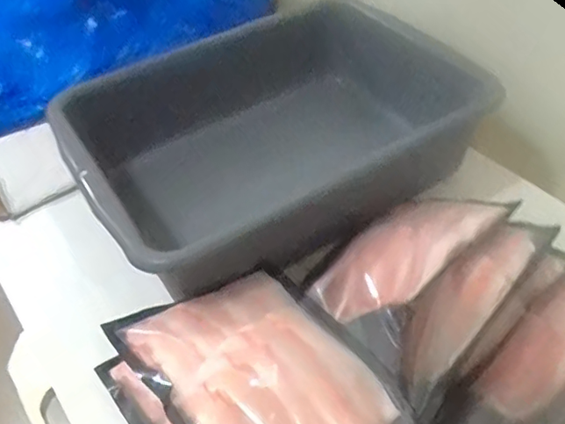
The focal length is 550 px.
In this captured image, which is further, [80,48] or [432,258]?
[80,48]

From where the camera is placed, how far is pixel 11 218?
0.807m

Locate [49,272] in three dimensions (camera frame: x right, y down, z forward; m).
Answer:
(-0.387, 0.101, 0.927)

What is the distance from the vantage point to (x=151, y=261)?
577 millimetres

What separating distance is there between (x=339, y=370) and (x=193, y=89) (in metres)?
0.507

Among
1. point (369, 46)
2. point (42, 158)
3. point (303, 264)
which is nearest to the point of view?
point (303, 264)

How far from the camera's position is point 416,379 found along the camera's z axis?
1.630 ft

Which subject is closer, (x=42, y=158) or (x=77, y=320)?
(x=42, y=158)

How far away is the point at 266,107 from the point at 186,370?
50.5cm

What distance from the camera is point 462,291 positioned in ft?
1.847

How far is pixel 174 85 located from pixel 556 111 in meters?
0.571

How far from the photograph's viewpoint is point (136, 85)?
2.596 ft

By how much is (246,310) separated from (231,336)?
0.115 feet

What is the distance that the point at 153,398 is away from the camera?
21.28 inches

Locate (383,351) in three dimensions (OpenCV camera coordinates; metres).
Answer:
(0.097, 0.133, 0.526)

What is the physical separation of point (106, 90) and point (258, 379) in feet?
1.555

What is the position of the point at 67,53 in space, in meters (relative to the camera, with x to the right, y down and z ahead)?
(-0.403, -0.298, 1.042)

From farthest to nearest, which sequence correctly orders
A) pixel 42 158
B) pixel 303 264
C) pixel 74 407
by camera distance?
pixel 74 407 > pixel 42 158 > pixel 303 264

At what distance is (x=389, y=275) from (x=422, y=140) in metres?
0.207

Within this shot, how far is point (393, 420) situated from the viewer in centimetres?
48.3

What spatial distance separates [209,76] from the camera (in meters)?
0.849

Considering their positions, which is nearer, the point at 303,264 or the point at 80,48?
the point at 303,264

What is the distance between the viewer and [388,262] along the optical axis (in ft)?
1.926
